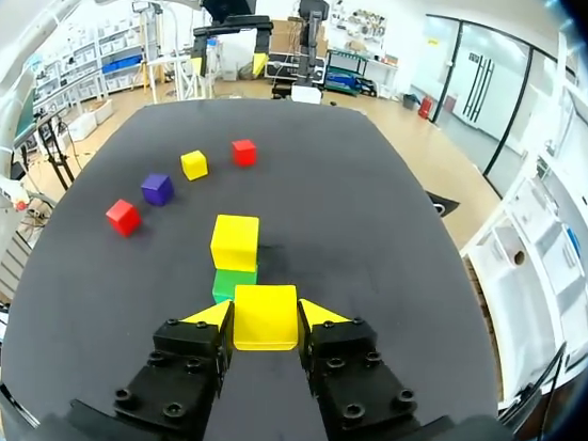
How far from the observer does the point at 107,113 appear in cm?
206.1

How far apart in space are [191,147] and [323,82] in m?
3.677

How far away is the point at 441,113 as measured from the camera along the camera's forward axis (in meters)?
3.340

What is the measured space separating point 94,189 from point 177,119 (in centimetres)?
27.0

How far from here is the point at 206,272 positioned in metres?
0.218

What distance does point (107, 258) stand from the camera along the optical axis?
0.199 m

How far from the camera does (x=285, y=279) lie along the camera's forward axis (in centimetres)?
22.9

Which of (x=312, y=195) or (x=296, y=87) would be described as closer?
(x=312, y=195)

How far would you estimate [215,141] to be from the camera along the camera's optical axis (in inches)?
15.34

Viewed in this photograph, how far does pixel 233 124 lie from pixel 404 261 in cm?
41.8

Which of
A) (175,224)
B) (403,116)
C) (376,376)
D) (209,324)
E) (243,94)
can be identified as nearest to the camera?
(376,376)

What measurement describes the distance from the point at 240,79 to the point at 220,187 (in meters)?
4.018

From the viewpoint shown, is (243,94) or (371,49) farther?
(371,49)

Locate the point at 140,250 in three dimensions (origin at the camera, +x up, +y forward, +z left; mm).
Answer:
(-35, 218, 178)

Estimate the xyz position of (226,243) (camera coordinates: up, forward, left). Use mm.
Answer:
(-15, 143, 44)

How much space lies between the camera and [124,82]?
281.5cm

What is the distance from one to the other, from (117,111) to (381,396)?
3744 millimetres

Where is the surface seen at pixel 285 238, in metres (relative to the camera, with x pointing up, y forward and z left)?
(-0.021, 0.264, 0.010)

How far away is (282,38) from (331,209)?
3.766 meters

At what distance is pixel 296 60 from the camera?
9.297 ft

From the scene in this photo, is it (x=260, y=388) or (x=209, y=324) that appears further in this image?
(x=260, y=388)

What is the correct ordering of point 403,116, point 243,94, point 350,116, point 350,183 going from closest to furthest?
point 350,183 < point 350,116 < point 243,94 < point 403,116

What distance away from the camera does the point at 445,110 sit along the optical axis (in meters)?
3.207
